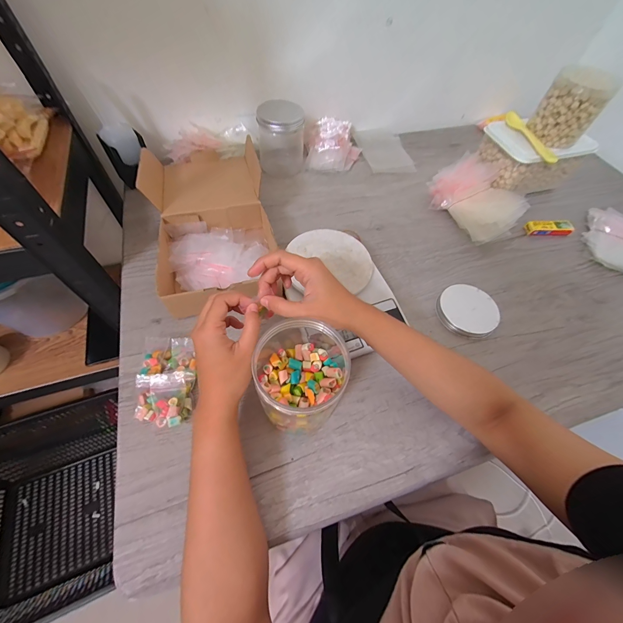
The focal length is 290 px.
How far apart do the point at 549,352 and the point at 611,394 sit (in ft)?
0.280

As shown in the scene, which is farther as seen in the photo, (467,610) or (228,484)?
(228,484)

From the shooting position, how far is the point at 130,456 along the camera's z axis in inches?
12.70

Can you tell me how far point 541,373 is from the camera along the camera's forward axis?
413mm

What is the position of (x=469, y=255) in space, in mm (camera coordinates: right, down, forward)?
(281, -99, 511)

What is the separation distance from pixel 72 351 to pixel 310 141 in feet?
2.398

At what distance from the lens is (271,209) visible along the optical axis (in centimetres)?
54.1

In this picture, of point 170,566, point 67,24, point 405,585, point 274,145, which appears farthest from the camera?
point 274,145

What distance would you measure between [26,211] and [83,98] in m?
0.311

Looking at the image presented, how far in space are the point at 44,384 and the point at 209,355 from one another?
23.53 inches

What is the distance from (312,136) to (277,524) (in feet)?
2.240

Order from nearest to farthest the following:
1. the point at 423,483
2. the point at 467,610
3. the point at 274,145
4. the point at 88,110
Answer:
the point at 467,610, the point at 423,483, the point at 88,110, the point at 274,145

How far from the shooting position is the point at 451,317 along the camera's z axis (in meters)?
0.428

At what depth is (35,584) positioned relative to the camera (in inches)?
32.65

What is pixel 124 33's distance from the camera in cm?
46.3

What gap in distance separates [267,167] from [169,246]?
27.8 cm

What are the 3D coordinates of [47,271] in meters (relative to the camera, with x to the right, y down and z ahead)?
(-0.356, -0.054, 0.387)

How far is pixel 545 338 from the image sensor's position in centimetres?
44.5

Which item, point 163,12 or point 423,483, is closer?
point 423,483

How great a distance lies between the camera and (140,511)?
0.297 meters

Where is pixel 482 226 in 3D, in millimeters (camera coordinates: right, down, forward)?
(310, -155, 521)

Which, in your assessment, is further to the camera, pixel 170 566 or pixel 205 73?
pixel 205 73

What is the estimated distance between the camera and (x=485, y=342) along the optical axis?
428 millimetres
